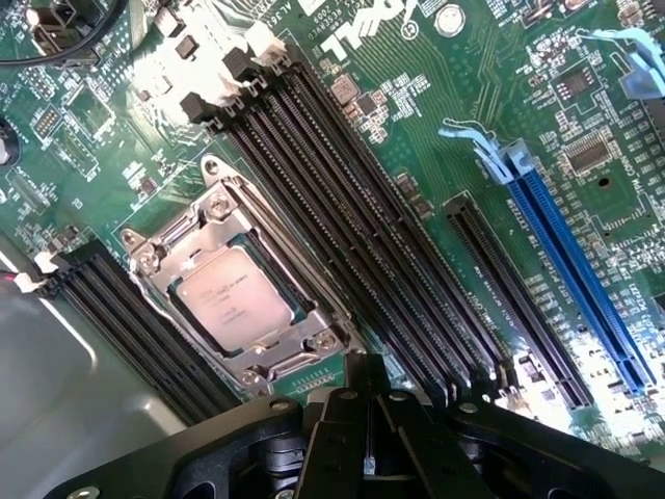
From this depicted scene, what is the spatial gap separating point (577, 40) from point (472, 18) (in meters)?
0.029

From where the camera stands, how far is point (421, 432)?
0.086 m

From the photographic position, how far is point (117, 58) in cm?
14.7

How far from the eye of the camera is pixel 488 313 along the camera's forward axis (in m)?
0.153

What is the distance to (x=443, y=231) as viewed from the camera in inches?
5.66

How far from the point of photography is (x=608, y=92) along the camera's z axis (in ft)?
0.377

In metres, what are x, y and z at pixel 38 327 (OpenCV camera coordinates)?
(-0.141, 0.036, 0.195)

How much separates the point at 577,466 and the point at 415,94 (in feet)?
0.347

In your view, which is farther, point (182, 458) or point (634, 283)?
point (634, 283)

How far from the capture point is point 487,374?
0.158 meters

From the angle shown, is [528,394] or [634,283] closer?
[634,283]

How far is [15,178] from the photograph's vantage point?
0.600 feet

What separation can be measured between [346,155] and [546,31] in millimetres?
66

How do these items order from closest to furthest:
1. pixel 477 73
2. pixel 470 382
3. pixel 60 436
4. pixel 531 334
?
1. pixel 477 73
2. pixel 531 334
3. pixel 470 382
4. pixel 60 436

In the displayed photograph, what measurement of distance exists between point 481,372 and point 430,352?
21 mm

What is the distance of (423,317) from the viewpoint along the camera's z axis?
158 mm

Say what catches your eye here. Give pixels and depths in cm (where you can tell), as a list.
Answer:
- cpu [231,303]: 17.1 cm
- green motherboard [435,126]

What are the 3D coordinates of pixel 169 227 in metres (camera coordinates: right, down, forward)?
(-0.066, -0.011, 0.166)
